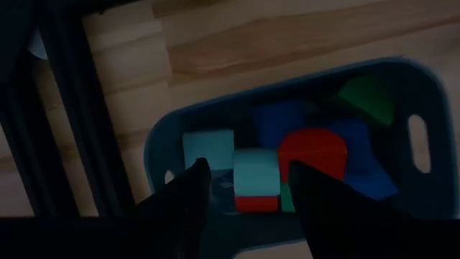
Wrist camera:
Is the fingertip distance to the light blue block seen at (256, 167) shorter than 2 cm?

no

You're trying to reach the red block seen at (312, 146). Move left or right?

Right, no doubt.

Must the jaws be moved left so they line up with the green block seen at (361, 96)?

no

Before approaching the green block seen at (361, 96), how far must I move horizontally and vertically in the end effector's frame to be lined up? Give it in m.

Move the gripper 0.065 m right and 0.029 m up.

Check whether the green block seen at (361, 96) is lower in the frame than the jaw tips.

No.

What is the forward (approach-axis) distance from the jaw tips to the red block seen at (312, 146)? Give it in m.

About 0.029 m.

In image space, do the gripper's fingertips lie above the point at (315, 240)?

Yes.

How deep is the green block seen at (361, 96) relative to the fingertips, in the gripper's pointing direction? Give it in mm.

36 mm along the approach axis.

